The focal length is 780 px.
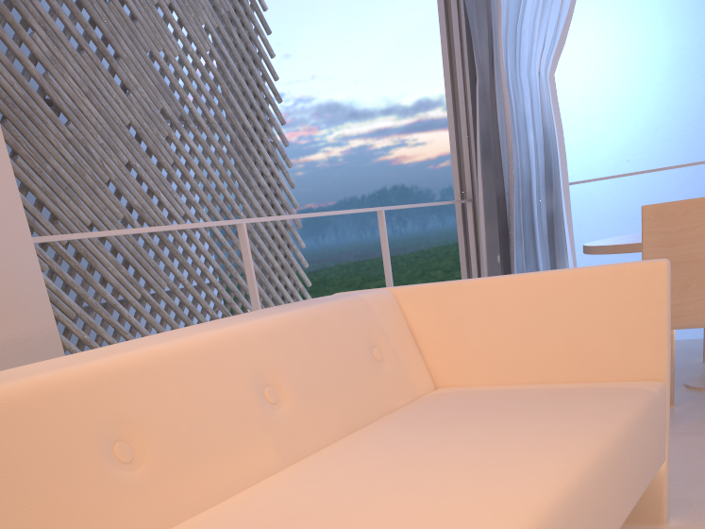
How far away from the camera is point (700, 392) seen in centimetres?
175

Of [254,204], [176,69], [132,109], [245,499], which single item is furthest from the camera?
[254,204]

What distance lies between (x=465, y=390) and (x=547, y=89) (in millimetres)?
1602

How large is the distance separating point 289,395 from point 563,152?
1808 mm

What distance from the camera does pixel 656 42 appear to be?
27.2 feet

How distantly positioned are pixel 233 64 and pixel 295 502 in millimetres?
4241

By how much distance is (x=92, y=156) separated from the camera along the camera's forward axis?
142 inches

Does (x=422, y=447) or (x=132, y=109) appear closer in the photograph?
(x=422, y=447)

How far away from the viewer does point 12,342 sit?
41.8 inches

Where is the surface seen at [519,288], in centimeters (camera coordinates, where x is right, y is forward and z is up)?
(22, 109, -3)

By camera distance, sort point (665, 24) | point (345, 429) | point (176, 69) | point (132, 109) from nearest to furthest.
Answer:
1. point (345, 429)
2. point (132, 109)
3. point (176, 69)
4. point (665, 24)

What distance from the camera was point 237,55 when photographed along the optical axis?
4756 mm

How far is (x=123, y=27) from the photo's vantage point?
3.95 meters

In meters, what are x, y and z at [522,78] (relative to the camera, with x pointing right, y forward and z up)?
(0.49, 2.56, 0.50)

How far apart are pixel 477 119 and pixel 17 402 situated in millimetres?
2035

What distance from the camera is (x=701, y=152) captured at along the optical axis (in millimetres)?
8095

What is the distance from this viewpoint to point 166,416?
29.2 inches

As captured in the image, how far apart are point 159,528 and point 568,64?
8.61 metres

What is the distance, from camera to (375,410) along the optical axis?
3.33 feet

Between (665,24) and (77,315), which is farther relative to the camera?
(665,24)

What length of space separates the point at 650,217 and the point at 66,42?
9.18 ft

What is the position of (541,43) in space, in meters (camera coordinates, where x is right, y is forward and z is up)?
(0.53, 2.52, 0.57)

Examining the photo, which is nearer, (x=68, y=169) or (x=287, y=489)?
(x=287, y=489)
